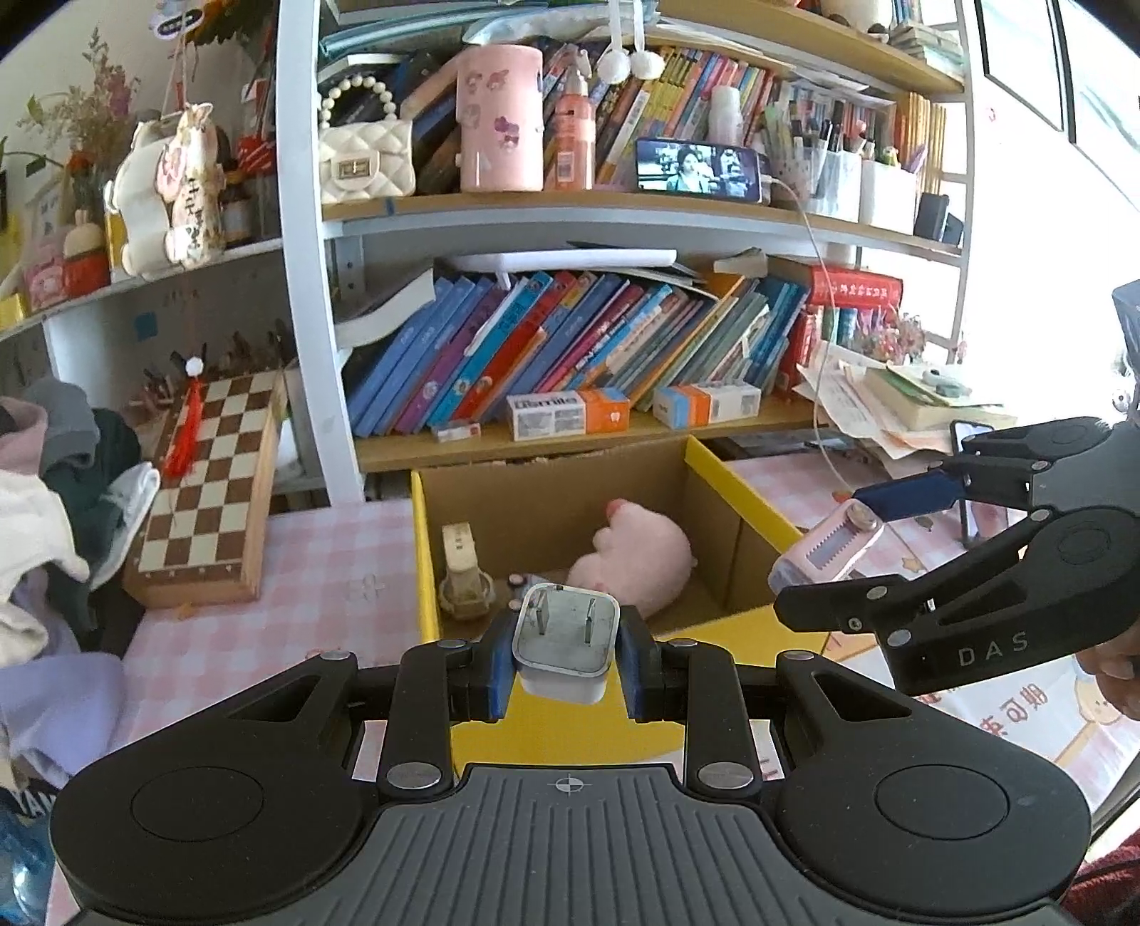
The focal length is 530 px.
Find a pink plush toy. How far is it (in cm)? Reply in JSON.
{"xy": [643, 560], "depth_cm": 38.9}
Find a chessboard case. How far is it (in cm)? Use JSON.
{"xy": [199, 545], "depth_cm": 39.8}
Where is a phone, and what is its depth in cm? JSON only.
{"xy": [686, 168], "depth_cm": 51.4}
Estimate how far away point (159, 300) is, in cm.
62.6
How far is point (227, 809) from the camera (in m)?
0.05
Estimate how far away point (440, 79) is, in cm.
42.7
